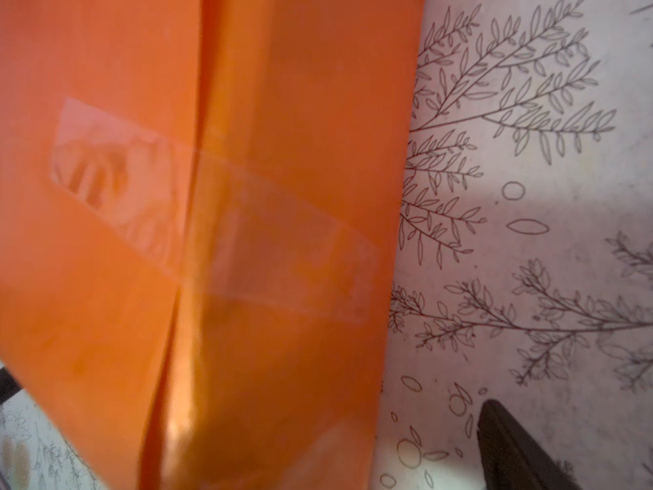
Input: fingers -> the glossy orange wrapping paper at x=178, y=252: lateral, vertical, depth? Reply in plain English.
Output: 1.2 in to the left, 2.4 in up and 0.6 in back in the hand's frame.
